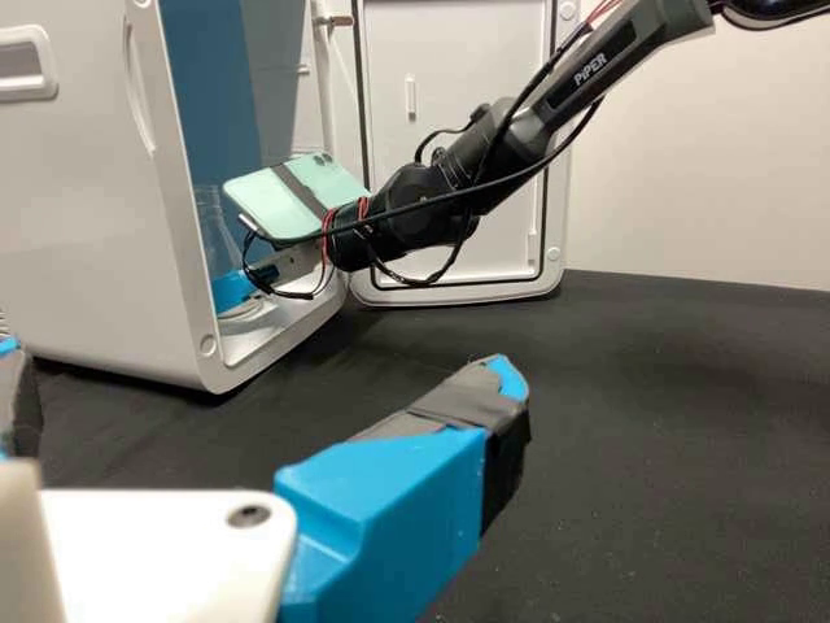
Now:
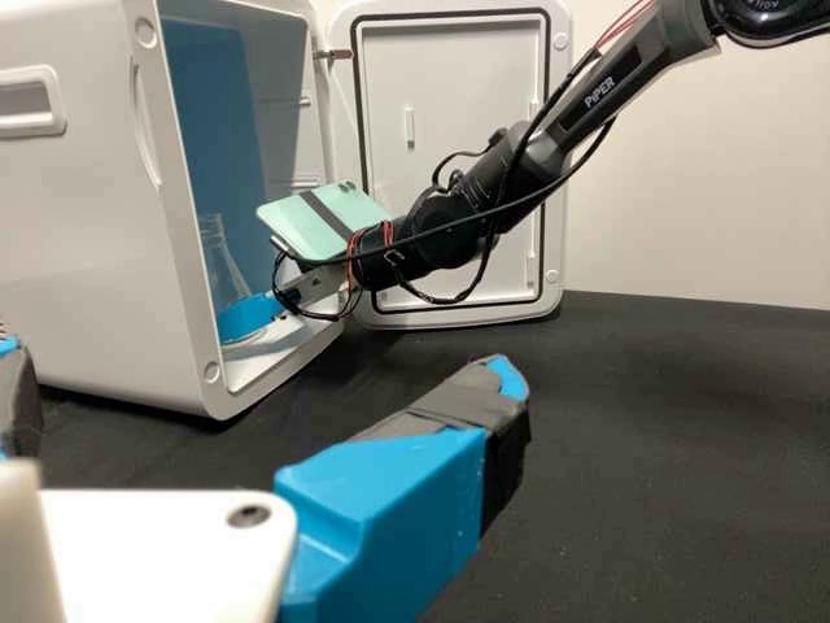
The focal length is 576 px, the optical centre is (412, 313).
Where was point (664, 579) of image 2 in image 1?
[663, 558]
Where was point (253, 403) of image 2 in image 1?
[250, 377]
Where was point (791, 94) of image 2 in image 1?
[802, 70]
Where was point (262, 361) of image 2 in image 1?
[259, 335]
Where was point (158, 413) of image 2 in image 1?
[154, 387]
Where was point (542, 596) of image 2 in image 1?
[541, 573]
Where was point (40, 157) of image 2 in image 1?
[31, 122]
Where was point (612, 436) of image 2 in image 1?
[612, 415]
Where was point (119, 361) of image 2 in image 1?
[114, 333]
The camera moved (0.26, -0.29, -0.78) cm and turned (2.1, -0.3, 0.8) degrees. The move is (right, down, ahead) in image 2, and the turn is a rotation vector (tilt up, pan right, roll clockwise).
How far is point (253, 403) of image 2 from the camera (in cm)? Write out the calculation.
Match in image 1: (250, 377)
Lens distortion: small
Corrected for the turn = (250, 377) rotated by (-2.1, 0.3, -0.8) degrees = (254, 401)
Disparity in y = 401 − 403 = -2 px, too small to triangulate
Depth by eye ≈ 55.9 cm
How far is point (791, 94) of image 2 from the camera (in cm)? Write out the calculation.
Match in image 1: (802, 70)
Lens distortion: too large to triangulate
Depth by eye ≈ 68.4 cm
